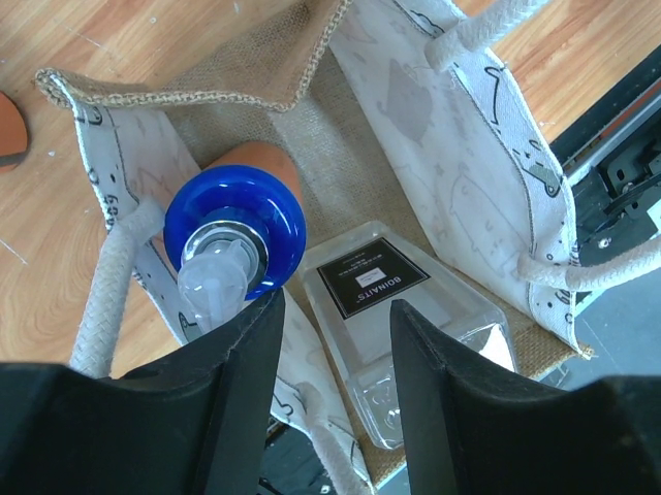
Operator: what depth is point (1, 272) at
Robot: 0.262m
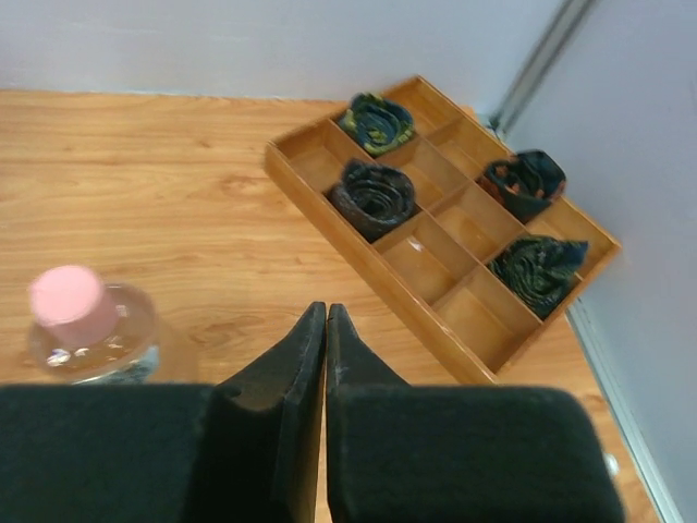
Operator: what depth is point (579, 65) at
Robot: 0.533m
